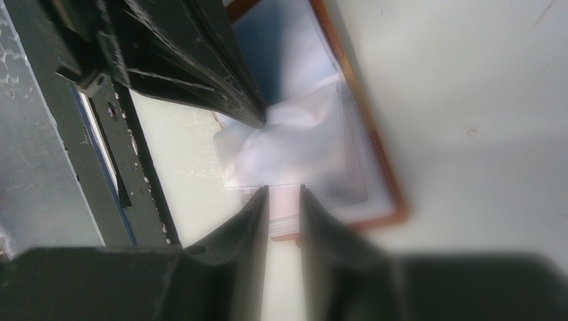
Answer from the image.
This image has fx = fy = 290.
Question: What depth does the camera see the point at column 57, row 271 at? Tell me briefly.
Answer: Roughly 3.1 cm from the viewpoint.

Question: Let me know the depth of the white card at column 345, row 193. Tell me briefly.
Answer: 16.1 cm from the camera.

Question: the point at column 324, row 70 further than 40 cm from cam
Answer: Nope.

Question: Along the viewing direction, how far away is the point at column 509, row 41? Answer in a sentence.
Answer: It's 12.5 cm away.

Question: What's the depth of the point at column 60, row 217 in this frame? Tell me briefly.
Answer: Around 38.7 cm.

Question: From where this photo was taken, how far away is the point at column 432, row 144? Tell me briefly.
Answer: Somewhere near 15.2 cm.

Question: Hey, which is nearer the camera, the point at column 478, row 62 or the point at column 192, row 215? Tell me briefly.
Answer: Closer: the point at column 478, row 62

